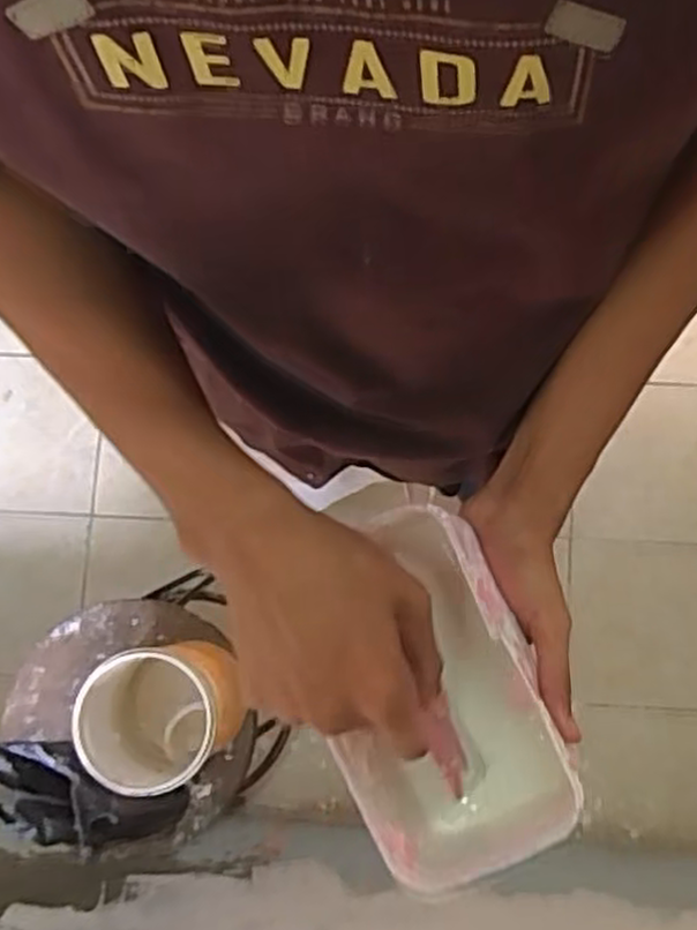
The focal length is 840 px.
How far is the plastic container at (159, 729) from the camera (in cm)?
100.2
